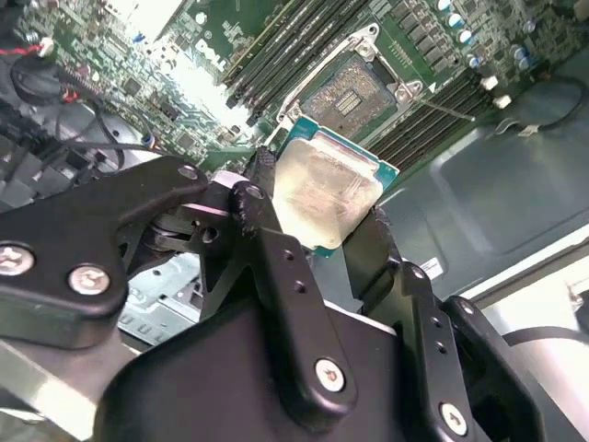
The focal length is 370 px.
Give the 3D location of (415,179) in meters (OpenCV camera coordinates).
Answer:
(0.109, -0.036, 0.325)

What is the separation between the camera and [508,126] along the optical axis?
278 mm

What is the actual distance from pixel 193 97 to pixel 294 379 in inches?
10.93

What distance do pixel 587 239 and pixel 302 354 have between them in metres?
0.193

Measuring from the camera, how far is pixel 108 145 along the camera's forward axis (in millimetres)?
299

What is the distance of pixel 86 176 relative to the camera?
10.63 inches

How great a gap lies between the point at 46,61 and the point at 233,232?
27.5 cm

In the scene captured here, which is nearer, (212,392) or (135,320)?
(212,392)

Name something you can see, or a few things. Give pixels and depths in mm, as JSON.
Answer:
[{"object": "cpu", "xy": [327, 189], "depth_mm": 142}]

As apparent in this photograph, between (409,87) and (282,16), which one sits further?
(409,87)

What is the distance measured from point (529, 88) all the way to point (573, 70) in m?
0.030

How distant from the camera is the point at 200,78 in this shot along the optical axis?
0.937 feet

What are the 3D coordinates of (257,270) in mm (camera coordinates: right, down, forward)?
(-8, 11, 83)

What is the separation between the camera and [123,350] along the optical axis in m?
0.062

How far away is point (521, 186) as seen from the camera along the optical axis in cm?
24.0

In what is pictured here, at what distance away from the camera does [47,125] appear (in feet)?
0.949

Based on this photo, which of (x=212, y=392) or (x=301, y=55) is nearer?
(x=212, y=392)

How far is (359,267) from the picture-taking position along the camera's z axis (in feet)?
0.456
